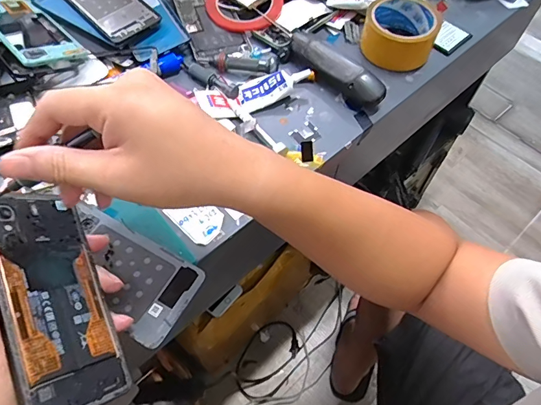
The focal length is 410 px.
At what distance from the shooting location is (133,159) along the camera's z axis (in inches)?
9.28

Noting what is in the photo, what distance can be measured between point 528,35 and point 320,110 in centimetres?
170.4

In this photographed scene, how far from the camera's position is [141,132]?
0.760 ft

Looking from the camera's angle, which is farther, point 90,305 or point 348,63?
point 348,63

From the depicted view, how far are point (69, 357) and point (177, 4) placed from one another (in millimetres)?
473

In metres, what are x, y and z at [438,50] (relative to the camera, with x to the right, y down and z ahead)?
(0.229, -0.206, 0.535)

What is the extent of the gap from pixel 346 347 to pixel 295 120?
2.046 ft

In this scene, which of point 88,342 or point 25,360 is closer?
point 25,360

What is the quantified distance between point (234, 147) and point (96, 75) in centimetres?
32.8

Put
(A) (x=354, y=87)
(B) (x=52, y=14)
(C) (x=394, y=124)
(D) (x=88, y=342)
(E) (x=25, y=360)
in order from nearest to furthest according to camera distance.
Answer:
(E) (x=25, y=360) → (D) (x=88, y=342) → (A) (x=354, y=87) → (B) (x=52, y=14) → (C) (x=394, y=124)

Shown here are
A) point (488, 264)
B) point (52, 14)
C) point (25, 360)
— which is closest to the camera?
point (25, 360)

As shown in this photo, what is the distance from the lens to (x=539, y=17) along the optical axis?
1.77 meters

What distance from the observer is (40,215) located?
31.2 cm

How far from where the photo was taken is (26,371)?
254 mm

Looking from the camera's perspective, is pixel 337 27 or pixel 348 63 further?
pixel 337 27

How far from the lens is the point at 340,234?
317mm

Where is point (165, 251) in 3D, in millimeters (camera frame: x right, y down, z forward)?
(-94, 44, 370)

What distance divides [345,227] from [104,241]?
7.73 inches

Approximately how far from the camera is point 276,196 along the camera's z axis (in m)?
0.27

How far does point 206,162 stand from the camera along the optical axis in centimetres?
24.3

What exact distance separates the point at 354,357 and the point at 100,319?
72.3 cm

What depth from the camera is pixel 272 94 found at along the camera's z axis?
1.569ft

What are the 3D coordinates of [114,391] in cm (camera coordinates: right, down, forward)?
(-10.8, 13.1, 29.2)
